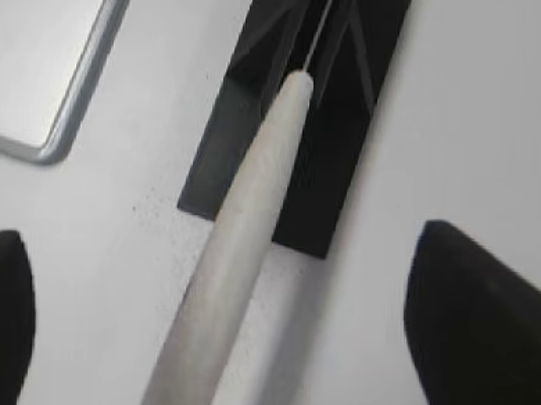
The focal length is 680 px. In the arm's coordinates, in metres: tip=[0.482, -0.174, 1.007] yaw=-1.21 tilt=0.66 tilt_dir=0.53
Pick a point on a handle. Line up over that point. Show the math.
Handle: pixel (228, 291)
Where the gripper would land: (253, 286)
Offset right in the picture ≈ -0.007 m
Offset up in the picture ≈ -0.002 m
Picture right, in the arm's axes = (cos(yaw), sin(yaw)) = (cos(-1.21), sin(-1.21)) = (0.353, -0.936)
Picture up, in the arm's axes = (-sin(yaw), cos(yaw)) = (0.936, 0.353)
Move = offset right * picture right + offset up * picture up = -0.007 * (0.353, -0.936) + (-0.002) * (0.936, 0.353) = (-0.004, 0.006) m
New position = tip + move = (0.482, -0.174) + (-0.004, 0.006) = (0.478, -0.168) m
Length of the move = sqrt((-0.004)^2 + 0.006^2) = 0.007 m
Lined up already (within 0.02 m)? 0.007 < 0.02, so yes
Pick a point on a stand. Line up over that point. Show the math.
Stand: pixel (339, 40)
Where the gripper would land: (253, 286)
Offset right in the picture ≈ 0.029 m
Offset up in the picture ≈ 0.079 m
Picture right, in the arm's axes = (cos(yaw), sin(yaw)) = (cos(-1.21), sin(-1.21)) = (0.353, -0.936)
Picture up, in the arm's axes = (-sin(yaw), cos(yaw)) = (0.936, 0.353)
Move = offset right * picture right + offset up * picture up = 0.029 * (0.353, -0.936) + 0.079 * (0.936, 0.353) = (0.084, 0.001) m
New position = tip + move = (0.482, -0.174) + (0.084, 0.001) = (0.566, -0.173) m
Length of the move = sqrt(0.084^2 + 0.001^2) = 0.084 m
Lined up already (within 0.02 m)? 0.084 >= 0.02, so no
